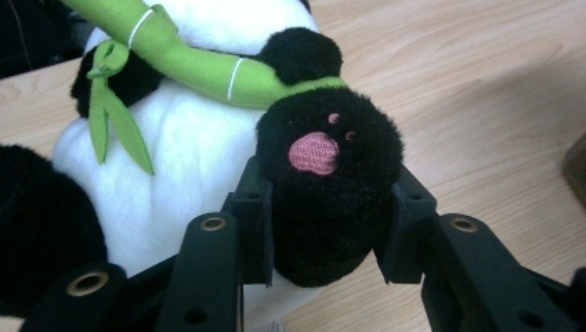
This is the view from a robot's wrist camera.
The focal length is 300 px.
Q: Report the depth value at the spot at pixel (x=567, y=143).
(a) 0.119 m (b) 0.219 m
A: b
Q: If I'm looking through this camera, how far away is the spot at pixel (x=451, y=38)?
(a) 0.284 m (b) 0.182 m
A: a
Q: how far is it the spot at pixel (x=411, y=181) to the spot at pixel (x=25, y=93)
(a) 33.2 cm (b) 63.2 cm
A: a
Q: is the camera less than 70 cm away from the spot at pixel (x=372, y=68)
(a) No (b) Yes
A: b
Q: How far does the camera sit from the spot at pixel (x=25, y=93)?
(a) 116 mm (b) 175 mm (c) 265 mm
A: c
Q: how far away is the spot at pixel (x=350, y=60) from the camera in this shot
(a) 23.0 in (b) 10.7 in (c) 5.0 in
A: b
